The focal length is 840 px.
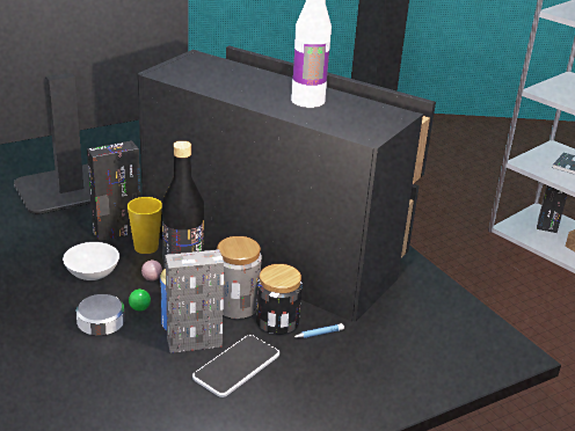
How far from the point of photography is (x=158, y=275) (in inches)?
62.63

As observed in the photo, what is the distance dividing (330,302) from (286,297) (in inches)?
5.15

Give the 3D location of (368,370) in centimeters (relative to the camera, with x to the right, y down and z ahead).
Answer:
(13.6, 26.2, 142.5)

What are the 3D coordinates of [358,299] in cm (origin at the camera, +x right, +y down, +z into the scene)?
(12.8, 15.1, 151.1)

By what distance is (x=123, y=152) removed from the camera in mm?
1642

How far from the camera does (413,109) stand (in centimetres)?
159.0

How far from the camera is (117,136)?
7.030 ft

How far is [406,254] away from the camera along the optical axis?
174.1 cm

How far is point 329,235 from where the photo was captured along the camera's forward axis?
1.481 m

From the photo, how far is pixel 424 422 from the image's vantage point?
1.336 metres

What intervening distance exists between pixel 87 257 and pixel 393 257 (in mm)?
598

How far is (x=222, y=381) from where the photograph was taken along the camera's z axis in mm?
1365

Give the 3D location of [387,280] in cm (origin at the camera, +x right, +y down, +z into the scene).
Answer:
(19.1, 12.6, 161.4)

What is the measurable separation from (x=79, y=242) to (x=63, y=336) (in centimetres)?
30.4

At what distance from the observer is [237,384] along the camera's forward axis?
136.2 cm
